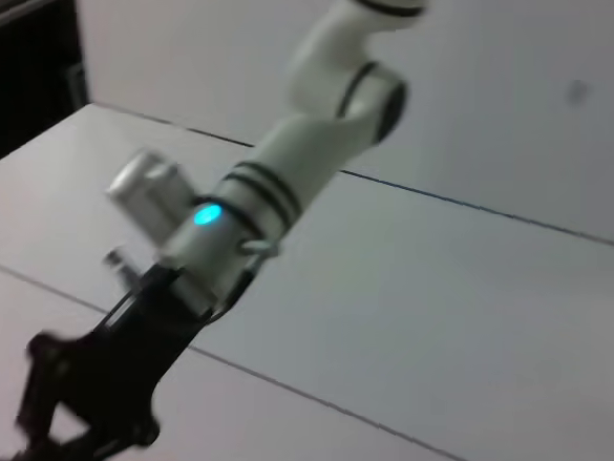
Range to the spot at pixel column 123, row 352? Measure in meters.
0.413m

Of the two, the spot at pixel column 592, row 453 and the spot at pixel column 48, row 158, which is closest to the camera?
The spot at pixel column 592, row 453

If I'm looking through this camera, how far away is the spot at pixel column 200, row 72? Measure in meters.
0.915m

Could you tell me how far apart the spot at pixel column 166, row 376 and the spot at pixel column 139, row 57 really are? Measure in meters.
0.524m

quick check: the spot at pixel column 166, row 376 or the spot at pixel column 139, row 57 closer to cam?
The spot at pixel column 166, row 376

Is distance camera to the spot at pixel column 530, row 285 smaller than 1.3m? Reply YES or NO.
YES

